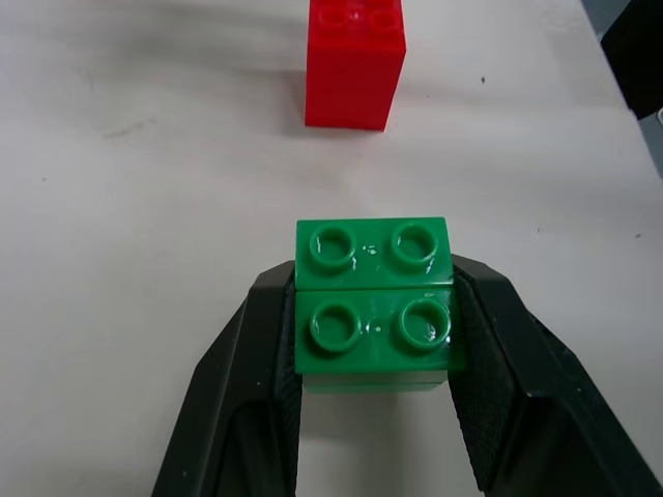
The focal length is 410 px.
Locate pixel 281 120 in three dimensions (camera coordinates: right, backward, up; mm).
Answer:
(-19, -154, 49)

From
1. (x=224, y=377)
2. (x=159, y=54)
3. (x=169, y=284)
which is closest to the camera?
(x=224, y=377)

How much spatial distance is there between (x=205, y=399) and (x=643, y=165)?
0.183 m

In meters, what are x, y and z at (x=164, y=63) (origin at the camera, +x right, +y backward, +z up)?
(-0.067, -0.160, 0.074)

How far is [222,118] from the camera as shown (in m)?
0.152

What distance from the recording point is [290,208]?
139 millimetres

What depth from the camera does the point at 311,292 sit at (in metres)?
0.083

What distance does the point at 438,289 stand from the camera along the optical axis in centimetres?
8.4

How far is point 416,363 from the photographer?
7.7 cm

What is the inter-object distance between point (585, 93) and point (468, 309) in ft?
0.500

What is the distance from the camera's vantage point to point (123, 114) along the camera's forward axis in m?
0.149

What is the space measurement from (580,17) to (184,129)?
0.648 ft

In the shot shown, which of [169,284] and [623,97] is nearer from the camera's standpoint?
[169,284]

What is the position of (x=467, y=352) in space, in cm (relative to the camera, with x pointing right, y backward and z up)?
(2.6, -7.7, -2.0)

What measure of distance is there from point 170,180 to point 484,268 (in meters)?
0.106

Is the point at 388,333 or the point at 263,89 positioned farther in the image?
the point at 263,89

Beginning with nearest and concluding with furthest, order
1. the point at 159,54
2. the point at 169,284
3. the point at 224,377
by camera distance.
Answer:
the point at 224,377 < the point at 169,284 < the point at 159,54

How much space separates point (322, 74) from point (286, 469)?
0.115 meters

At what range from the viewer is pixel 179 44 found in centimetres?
16.5

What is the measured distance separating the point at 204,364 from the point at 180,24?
0.521 ft

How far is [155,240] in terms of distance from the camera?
0.424 feet

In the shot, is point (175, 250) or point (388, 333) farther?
point (175, 250)

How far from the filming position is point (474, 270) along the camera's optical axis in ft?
0.278
